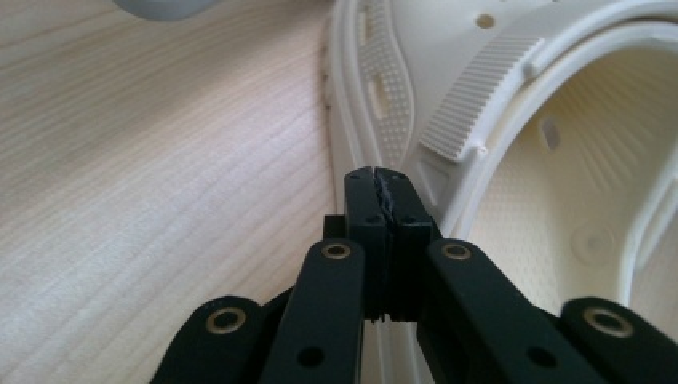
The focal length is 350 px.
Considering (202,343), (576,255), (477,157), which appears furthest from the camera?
(576,255)

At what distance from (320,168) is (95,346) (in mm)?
105

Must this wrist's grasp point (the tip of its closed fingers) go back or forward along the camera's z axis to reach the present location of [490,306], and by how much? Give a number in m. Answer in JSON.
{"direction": "back", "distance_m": 0.053}

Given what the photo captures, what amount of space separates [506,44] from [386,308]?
8.1cm

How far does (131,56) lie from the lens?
14.6cm

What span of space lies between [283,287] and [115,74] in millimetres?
111

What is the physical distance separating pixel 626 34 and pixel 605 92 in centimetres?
4.6

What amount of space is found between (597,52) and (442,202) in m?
0.067

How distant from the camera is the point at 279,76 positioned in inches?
6.48

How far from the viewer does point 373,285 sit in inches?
3.16

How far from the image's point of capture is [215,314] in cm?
6.1

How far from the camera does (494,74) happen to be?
0.313 feet

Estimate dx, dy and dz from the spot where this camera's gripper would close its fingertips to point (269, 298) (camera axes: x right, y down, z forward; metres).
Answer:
(-0.037, 0.040, 0.025)

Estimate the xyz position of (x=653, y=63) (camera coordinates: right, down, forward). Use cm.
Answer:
(11.4, -4.7, 12.5)

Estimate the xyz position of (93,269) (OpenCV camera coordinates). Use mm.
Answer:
(-86, 27, 121)

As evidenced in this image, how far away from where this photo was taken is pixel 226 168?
145mm

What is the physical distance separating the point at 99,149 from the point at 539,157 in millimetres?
203

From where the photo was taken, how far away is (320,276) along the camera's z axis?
0.217 feet

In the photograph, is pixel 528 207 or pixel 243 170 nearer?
pixel 243 170

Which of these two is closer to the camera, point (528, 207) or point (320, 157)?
point (320, 157)

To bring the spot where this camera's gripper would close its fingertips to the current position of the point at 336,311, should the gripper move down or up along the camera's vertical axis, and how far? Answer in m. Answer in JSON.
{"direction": "down", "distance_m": 0.018}

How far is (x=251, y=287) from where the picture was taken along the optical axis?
0.444 ft

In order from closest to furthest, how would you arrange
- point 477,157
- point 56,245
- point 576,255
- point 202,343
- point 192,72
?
1. point 202,343
2. point 477,157
3. point 56,245
4. point 192,72
5. point 576,255

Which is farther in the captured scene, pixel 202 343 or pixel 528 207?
pixel 528 207

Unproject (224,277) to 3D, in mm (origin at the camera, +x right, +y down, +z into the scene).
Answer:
(-44, 33, 133)

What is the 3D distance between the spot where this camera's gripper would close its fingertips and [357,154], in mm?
32

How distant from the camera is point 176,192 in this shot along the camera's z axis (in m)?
0.137
